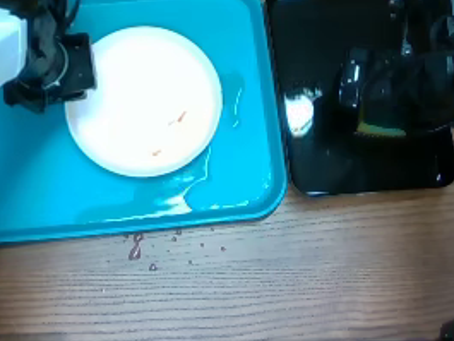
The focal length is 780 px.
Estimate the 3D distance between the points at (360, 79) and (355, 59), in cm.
2.3
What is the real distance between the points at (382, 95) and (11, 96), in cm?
39.2
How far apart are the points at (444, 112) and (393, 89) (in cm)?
6.1
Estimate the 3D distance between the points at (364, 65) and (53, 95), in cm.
33.2
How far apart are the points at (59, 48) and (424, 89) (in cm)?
36.5
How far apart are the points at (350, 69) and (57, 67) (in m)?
0.309
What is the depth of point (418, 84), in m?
0.771
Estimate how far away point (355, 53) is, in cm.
83.5
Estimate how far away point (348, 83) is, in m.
0.828
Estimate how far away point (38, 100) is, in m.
0.833
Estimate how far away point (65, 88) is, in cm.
83.2
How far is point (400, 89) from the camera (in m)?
0.805
